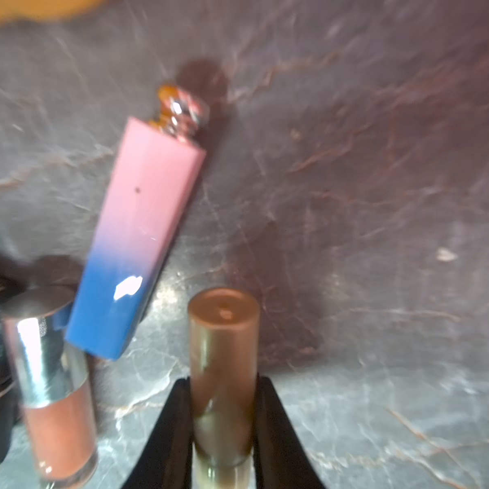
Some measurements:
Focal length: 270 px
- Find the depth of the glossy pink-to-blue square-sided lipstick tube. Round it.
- Approx. 0.07m
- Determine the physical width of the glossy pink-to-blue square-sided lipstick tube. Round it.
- Approx. 0.02m
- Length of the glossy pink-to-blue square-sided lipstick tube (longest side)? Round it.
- Approx. 0.08m
